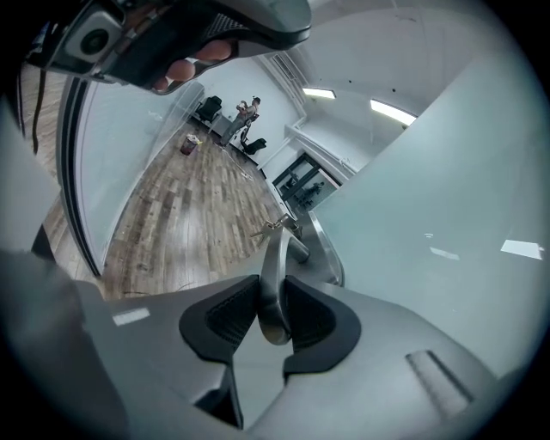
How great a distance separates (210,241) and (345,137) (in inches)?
141.20

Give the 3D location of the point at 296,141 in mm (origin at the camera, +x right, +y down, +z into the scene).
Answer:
(666, -2484, 3956)

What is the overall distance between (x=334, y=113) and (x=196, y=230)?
418.8 centimetres

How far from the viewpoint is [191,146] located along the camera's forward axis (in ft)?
5.284

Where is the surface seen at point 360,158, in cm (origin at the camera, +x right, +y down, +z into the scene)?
(185.4, -125.5, 241.8)

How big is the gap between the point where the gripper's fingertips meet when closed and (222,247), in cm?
130.2

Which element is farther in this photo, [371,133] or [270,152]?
[270,152]

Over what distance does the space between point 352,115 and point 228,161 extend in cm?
320.9

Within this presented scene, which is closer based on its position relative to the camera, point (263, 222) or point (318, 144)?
point (263, 222)

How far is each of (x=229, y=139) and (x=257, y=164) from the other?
162.4 centimetres

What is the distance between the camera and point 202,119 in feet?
9.014

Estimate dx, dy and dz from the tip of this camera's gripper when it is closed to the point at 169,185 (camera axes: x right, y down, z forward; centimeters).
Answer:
(-112.2, -37.6, 102.3)

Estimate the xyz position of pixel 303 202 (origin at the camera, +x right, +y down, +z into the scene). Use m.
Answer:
(0.772, -0.370, 3.551)

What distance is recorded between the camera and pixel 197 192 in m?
1.434

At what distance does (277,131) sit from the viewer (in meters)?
3.897

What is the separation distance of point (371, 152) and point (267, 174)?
317.9 cm

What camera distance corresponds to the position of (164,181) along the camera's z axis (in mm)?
1088

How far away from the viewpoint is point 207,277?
925 millimetres

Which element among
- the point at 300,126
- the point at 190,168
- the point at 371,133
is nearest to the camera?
the point at 190,168

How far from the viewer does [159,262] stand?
67.8 centimetres

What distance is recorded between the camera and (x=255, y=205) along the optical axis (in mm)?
2501

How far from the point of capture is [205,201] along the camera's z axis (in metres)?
1.466

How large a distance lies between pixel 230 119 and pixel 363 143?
357.2 centimetres

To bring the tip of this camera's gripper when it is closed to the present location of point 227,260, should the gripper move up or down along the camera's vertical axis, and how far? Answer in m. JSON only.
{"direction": "down", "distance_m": 0.395}

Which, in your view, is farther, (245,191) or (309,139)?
(309,139)

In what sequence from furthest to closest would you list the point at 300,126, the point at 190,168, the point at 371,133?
the point at 300,126 → the point at 371,133 → the point at 190,168

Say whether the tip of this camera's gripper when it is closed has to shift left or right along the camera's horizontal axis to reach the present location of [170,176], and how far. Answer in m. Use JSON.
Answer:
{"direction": "left", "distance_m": 1.187}
